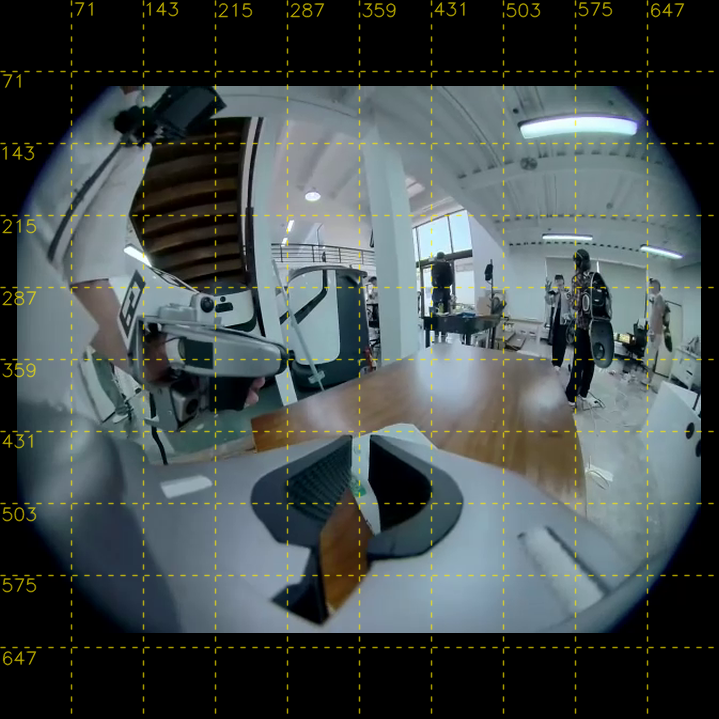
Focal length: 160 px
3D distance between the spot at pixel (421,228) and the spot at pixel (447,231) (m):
1.3
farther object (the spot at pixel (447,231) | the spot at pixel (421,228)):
spot at pixel (421,228)
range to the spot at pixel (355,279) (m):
1.4
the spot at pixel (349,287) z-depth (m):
1.3
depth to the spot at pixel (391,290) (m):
1.1
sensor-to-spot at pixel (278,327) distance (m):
0.9
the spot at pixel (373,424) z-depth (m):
0.3
